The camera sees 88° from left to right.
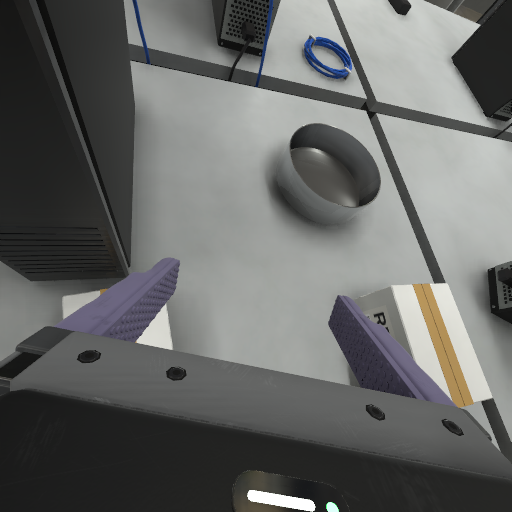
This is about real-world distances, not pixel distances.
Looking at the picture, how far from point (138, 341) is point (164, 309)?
1.48 inches

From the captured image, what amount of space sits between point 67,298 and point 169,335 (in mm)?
100

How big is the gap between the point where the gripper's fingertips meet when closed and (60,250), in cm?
17.6

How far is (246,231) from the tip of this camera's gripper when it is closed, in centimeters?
22.1

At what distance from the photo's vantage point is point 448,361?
1.004 ft

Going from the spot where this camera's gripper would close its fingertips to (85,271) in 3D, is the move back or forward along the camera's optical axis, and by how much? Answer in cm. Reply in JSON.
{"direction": "forward", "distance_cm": 9.0}

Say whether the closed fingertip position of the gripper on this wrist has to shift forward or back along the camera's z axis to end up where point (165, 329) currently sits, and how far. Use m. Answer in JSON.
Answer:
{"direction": "forward", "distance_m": 0.079}

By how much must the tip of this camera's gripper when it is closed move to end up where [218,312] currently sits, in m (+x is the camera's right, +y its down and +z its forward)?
(-0.048, 0.046, 0.152)

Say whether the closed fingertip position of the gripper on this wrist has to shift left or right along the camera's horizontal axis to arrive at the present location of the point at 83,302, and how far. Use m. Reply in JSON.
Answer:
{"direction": "left", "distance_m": 0.165}

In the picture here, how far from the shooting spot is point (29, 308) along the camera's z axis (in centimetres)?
27.6

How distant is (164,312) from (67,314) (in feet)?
0.278

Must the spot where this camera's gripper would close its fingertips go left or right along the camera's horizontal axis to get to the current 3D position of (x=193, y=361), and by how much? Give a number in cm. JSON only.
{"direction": "left", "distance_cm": 1.7}

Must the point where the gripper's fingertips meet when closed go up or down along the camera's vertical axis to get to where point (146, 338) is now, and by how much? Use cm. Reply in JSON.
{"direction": "down", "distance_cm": 5.4}

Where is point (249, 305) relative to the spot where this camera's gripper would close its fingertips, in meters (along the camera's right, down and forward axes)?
(-0.009, 0.040, 0.168)

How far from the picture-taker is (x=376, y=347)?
124 millimetres

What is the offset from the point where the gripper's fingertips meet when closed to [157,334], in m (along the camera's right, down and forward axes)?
(-0.097, 0.052, 0.075)

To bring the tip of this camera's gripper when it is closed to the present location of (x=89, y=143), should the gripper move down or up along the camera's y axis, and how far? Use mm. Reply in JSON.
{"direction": "up", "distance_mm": 88}

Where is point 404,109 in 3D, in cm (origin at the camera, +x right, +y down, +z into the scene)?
(39.4, -38.8, 69.6)

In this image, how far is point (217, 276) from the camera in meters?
0.354

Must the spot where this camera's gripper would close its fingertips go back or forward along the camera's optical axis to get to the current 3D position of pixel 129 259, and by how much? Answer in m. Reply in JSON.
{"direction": "forward", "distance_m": 0.125}
